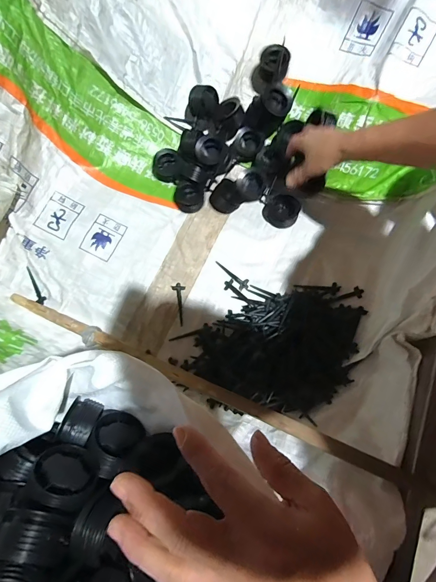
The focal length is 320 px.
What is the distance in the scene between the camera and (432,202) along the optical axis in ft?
1.639

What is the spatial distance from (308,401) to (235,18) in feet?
2.366

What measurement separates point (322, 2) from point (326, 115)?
9.19 inches

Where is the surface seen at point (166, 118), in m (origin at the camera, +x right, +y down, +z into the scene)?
(-0.104, -0.350, 0.643)

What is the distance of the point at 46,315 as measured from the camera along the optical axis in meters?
0.555

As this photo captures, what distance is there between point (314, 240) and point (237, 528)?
51.6 cm

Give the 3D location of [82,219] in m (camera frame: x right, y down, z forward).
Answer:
(-0.268, -0.142, 0.625)

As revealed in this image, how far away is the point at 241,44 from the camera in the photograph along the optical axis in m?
0.624

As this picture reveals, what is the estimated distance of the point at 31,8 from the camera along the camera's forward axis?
0.515 meters

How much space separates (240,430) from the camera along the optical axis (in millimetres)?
483

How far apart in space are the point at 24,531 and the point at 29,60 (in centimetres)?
68.5

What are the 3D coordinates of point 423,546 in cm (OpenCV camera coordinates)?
(37.2, 46.2, 57.3)

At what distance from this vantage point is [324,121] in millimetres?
554

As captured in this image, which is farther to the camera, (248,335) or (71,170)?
(71,170)

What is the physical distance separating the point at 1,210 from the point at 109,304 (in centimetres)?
24.4

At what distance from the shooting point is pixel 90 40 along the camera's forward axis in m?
0.556

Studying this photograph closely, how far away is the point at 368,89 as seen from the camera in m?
0.568

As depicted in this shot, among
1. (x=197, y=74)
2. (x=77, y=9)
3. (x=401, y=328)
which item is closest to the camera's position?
(x=401, y=328)

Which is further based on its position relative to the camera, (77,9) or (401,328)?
(77,9)

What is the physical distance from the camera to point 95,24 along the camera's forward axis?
54.5 cm

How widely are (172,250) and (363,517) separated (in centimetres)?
50.0

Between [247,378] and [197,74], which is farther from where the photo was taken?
[197,74]

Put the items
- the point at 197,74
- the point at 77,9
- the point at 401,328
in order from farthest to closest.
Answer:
1. the point at 197,74
2. the point at 77,9
3. the point at 401,328
